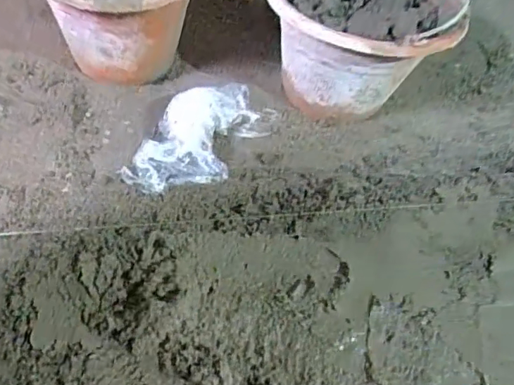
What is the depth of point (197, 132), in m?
0.678
